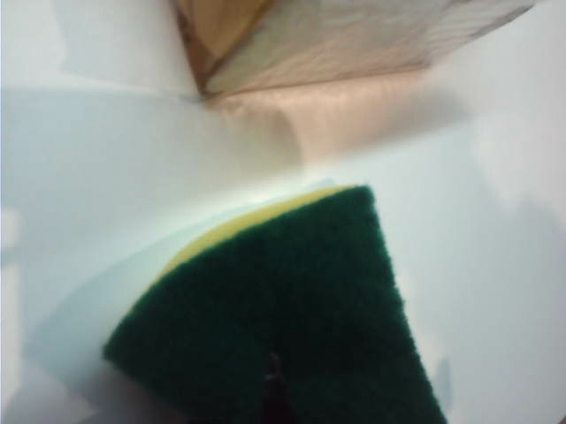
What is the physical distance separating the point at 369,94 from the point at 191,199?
0.072 meters

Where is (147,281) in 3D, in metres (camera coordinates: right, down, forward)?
(-0.035, 0.017, 0.098)

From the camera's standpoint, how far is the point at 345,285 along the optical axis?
0.296 feet

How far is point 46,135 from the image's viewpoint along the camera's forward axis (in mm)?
90

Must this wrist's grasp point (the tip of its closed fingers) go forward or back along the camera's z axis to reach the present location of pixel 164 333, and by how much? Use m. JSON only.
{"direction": "back", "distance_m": 0.020}

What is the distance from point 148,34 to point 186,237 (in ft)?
0.171

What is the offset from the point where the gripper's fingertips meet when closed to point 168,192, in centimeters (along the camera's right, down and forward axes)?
(-2.2, -4.3, 0.7)

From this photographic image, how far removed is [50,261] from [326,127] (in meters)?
0.084

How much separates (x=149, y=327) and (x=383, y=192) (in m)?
0.090

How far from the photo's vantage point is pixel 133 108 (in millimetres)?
99

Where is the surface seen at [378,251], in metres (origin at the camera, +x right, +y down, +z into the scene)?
(0.021, 0.009, 0.096)

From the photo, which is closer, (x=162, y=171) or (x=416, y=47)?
(x=162, y=171)

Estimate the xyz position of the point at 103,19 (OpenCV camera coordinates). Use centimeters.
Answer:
(-4.5, -4.7, 9.7)

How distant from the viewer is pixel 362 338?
91 mm

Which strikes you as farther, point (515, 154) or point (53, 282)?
point (515, 154)

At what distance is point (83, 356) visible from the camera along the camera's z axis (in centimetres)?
9.0

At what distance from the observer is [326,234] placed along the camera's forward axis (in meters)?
0.090

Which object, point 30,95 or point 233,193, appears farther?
point 233,193

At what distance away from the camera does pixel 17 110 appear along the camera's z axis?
0.087m

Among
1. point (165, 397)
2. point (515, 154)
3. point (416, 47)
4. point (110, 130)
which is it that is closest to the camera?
point (165, 397)

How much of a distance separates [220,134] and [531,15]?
0.563ft

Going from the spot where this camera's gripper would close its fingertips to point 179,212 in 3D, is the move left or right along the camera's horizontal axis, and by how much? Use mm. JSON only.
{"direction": "left", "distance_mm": 19}

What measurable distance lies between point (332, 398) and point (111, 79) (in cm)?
9.0

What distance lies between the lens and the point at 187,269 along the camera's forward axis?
0.259ft

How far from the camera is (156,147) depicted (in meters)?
0.101

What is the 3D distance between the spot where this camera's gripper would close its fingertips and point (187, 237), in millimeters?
37

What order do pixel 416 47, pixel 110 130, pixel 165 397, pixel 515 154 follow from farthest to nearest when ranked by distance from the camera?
pixel 515 154
pixel 416 47
pixel 110 130
pixel 165 397
